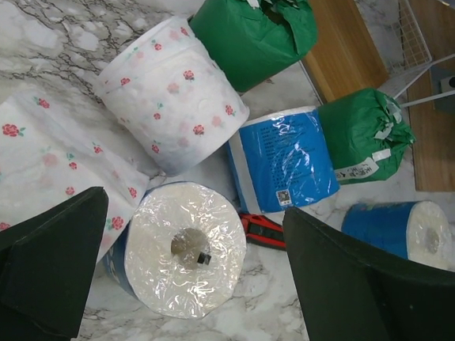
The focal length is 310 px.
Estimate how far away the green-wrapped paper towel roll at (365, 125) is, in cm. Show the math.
True size ~ 10.7 cm
Edges: (355, 92), (383, 179)
Size in pixels = sqrt((383 - 355)**2 + (179 - 92)**2) = 91 px
Depth = focal length * true size / size in pixels = 310 * 10.7 / 91 = 36.5 cm
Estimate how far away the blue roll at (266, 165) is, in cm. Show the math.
True size ~ 10.5 cm
Edges: (233, 175), (326, 149)
Size in pixels = sqrt((326 - 233)**2 + (175 - 149)**2) = 97 px
Depth = focal length * true size / size in pixels = 310 * 10.5 / 97 = 33.6 cm
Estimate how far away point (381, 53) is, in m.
0.593
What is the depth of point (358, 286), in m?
0.076
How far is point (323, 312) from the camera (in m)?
0.099
